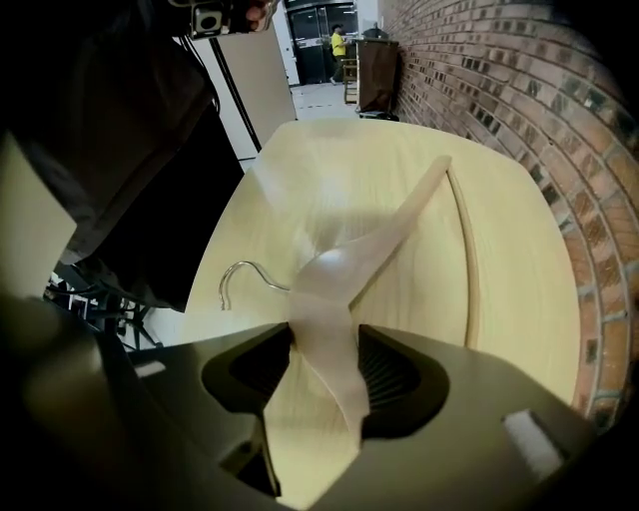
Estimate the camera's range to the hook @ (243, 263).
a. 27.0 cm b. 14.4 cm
b
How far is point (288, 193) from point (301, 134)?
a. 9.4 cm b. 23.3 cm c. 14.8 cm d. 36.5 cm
c
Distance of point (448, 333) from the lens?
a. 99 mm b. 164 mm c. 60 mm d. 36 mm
a
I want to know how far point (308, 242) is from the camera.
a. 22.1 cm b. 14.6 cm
b
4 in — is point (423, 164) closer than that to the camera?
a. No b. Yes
a
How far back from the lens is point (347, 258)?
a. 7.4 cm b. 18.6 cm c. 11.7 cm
c
